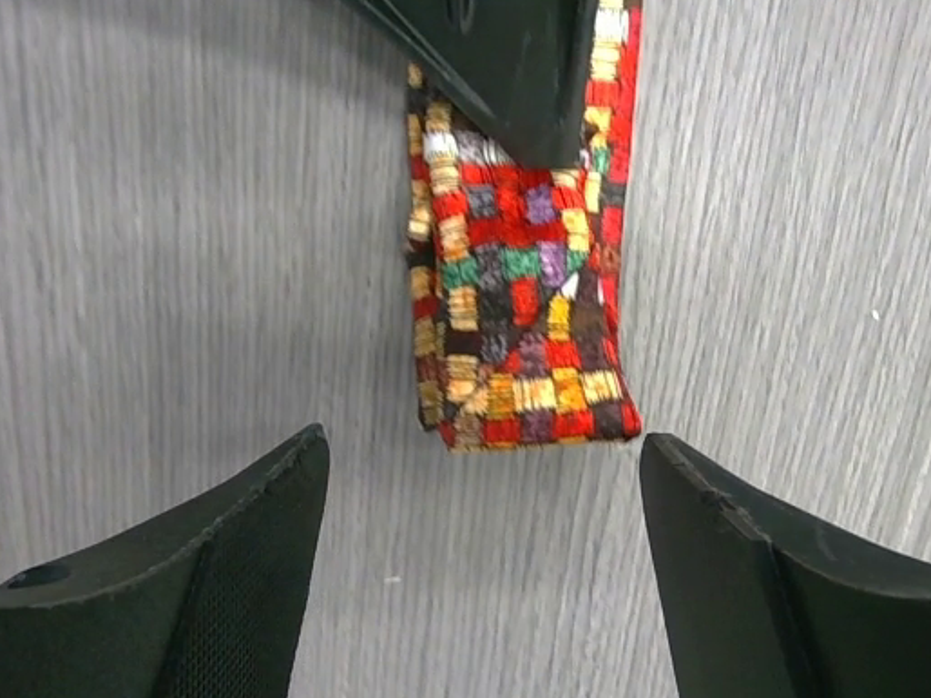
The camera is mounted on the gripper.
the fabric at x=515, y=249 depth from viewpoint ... 143 millimetres
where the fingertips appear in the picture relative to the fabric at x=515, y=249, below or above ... below
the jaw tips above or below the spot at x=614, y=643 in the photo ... above
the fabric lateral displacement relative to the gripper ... right 5 millimetres
